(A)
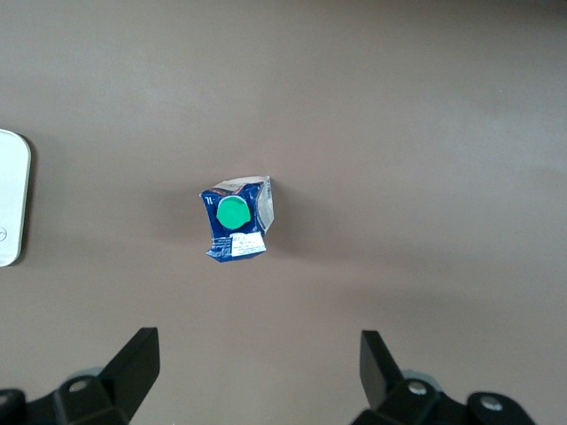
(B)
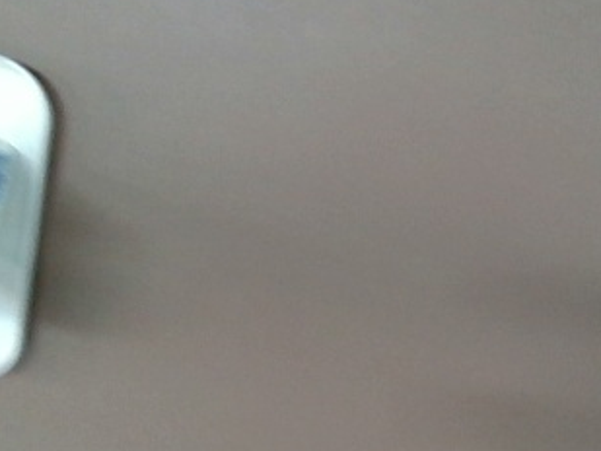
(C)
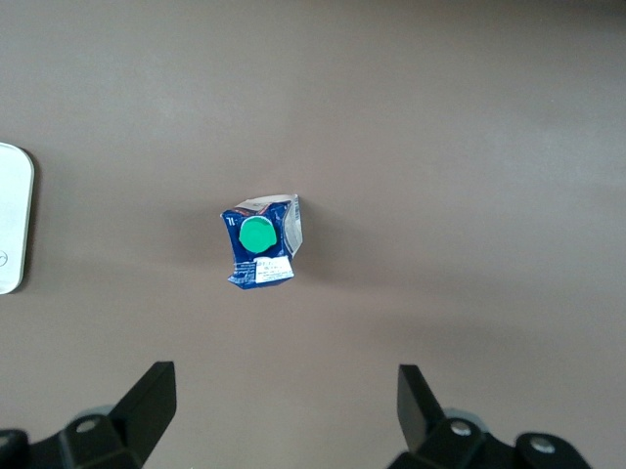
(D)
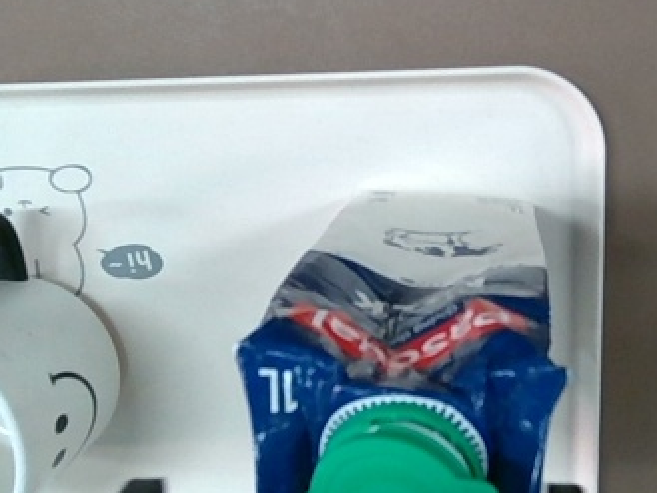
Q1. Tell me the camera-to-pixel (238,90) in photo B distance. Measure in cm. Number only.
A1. 48.3

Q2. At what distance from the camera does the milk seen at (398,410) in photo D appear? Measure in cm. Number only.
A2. 14.9

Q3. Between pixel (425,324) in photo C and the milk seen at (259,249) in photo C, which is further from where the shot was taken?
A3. pixel (425,324) in photo C

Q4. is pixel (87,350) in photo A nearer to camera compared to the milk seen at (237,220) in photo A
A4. Nope.

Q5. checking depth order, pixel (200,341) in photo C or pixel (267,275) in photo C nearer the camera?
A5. pixel (267,275) in photo C

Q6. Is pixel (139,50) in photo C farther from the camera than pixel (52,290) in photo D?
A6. Yep.

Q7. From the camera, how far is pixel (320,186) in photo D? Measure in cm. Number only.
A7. 32.5

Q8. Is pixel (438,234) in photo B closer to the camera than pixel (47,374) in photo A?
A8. Yep.

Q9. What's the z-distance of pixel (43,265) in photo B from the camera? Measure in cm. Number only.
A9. 53.7

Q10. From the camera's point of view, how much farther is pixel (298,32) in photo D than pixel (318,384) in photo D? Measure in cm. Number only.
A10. 16.5

